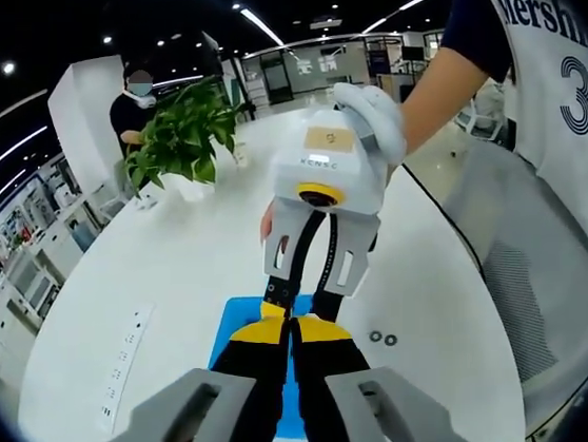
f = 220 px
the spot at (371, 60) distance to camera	458.0 cm.
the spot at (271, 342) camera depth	8.4 cm.
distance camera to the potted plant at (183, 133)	47.9 cm.
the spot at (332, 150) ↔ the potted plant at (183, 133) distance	50.8 cm.
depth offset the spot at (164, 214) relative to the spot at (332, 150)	54.6 cm.
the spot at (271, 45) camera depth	465.9 cm.
